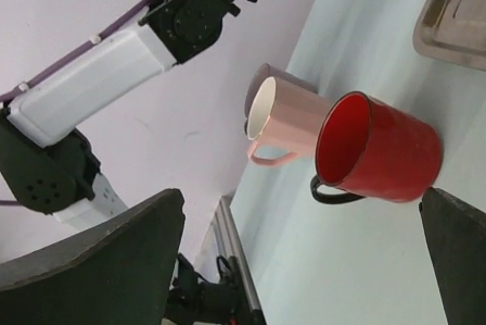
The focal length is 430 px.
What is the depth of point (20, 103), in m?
0.432
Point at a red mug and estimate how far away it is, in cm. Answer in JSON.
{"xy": [376, 151], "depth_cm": 34.6}
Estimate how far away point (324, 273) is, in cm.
50.4
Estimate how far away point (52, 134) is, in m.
0.452
